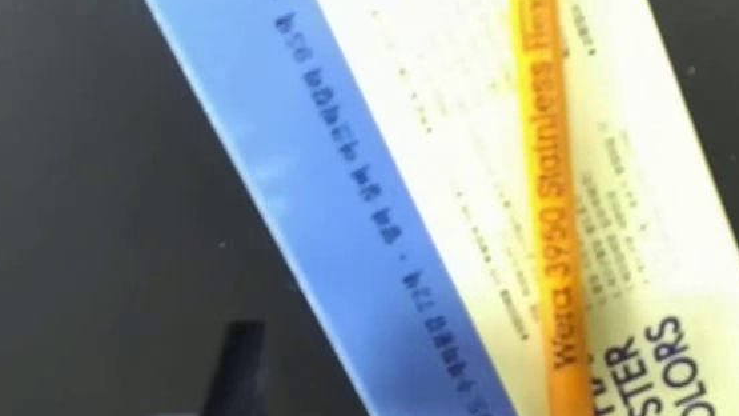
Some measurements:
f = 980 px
Query: What's the depth of the box located at (313, 146) in this frame? Round it.
Result: About 17 centimetres
Query: quick q: pixel (714, 267) under 7 centimetres from the cam?
Result: Nope
Query: Is pixel (686, 10) at less than 40 centimetres from the camera?
Result: Yep
Query: Estimate depth: pixel (401, 343). Round it.
Result: About 18 centimetres
